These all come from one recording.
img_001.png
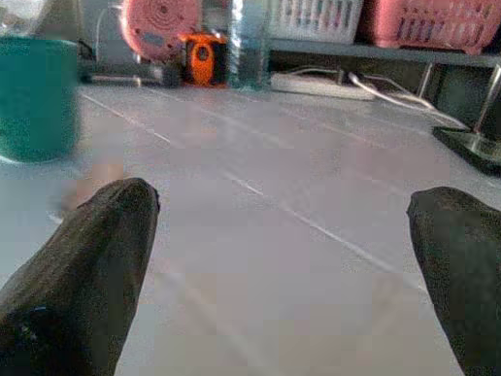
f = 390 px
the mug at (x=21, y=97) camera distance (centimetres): 28.0
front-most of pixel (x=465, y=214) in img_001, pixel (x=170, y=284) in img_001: pixel (x=465, y=214) in img_001
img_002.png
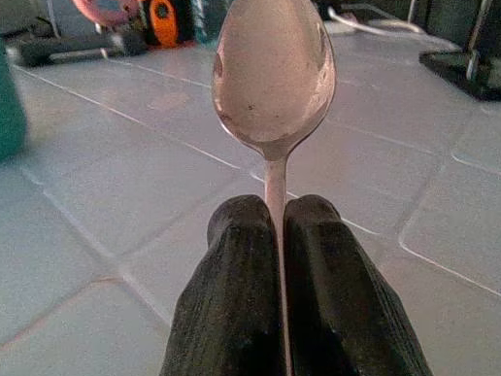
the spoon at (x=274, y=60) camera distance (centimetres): 12.5
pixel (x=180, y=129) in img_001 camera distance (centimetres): 42.0
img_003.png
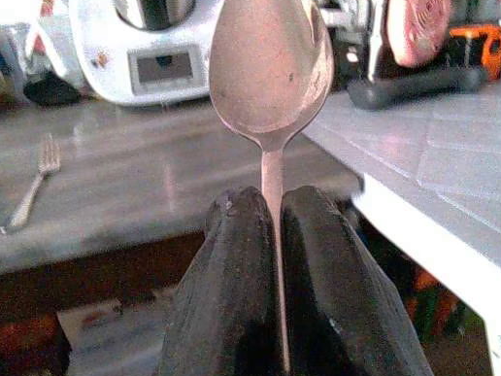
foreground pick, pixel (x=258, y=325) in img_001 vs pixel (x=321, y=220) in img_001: pixel (x=258, y=325) in img_001
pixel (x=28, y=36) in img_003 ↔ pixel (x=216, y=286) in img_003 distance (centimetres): 91.8
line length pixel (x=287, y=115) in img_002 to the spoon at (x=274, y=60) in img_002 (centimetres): 1.8
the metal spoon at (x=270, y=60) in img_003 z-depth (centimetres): 12.4
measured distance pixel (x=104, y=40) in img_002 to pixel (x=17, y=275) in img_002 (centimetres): 47.7
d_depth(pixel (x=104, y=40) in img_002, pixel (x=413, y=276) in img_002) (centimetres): 40.3
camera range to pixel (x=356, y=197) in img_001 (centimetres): 30.1
